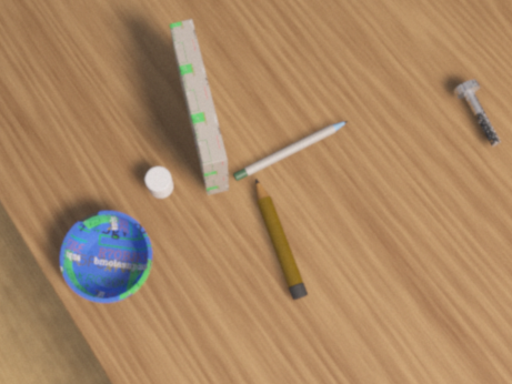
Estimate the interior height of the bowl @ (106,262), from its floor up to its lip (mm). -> About 36 millimetres.
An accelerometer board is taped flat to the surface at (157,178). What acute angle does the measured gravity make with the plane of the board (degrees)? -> About 90 deg.
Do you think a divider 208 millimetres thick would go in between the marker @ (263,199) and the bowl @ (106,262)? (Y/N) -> N.
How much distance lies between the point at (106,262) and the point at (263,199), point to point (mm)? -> About 189 millimetres.
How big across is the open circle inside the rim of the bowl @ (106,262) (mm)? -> About 90 millimetres.
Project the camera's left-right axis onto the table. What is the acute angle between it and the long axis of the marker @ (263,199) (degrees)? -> About 70 deg.
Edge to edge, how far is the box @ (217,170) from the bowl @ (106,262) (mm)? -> About 82 millimetres.
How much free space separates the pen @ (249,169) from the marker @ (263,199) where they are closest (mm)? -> About 8 millimetres.
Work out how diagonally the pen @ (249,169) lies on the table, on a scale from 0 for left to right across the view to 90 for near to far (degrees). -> About 28 deg.
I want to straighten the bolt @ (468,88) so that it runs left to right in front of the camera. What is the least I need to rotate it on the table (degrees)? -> About 68 deg.
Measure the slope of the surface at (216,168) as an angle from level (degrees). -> About 89 deg.
